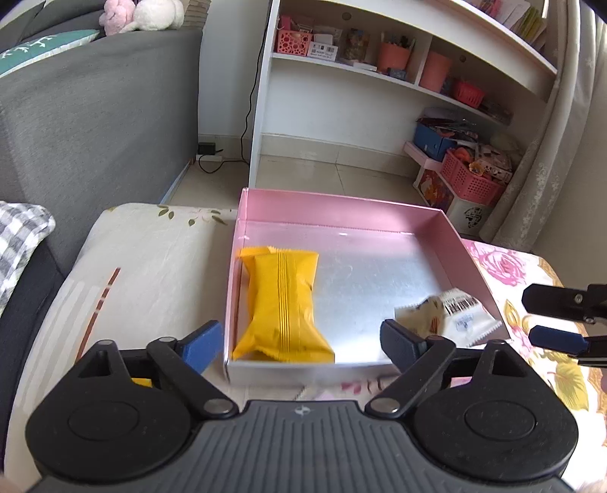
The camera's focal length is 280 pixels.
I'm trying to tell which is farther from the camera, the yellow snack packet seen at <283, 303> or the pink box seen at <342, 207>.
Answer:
the pink box
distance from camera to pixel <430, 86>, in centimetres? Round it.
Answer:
76 cm
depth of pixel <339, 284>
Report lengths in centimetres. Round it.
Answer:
27 cm
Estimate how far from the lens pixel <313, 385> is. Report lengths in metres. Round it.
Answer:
0.19 m
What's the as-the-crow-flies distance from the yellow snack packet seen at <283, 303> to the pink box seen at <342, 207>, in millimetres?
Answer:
159 mm
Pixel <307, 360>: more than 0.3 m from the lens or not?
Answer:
no
